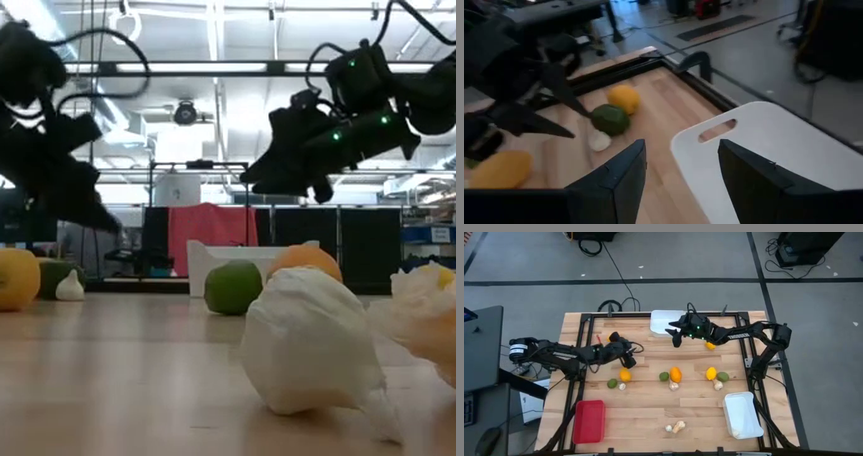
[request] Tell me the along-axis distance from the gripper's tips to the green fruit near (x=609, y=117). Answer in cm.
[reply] Projected onto the approach axis, the distance from the fingertips to the green fruit near (x=609, y=117) comes to 22.9 centimetres.
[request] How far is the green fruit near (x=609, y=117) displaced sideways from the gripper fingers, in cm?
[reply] In the left-right direction, the green fruit near (x=609, y=117) is displaced from the claw by 10.9 centimetres left.
